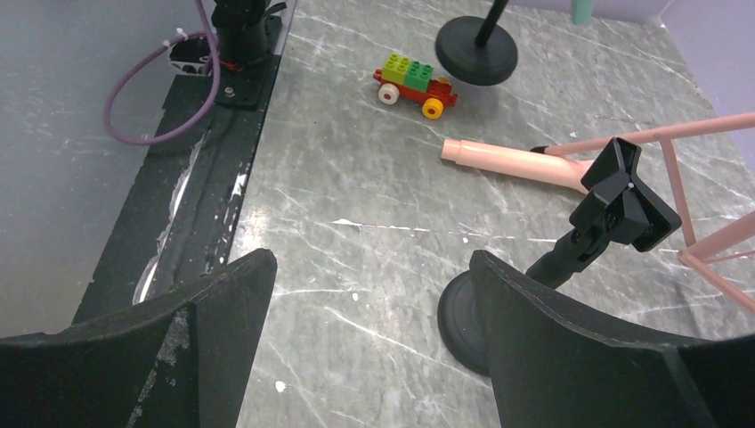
Prompt: Does reaching the black clip stand at (622, 214) mean moving the hand left or right?
Response: Right

Prompt: Moving forward 0.8 inches along where it's aimed, does the hand stay short of the black clip stand at (622, 214)? (yes/no)
Response: Yes

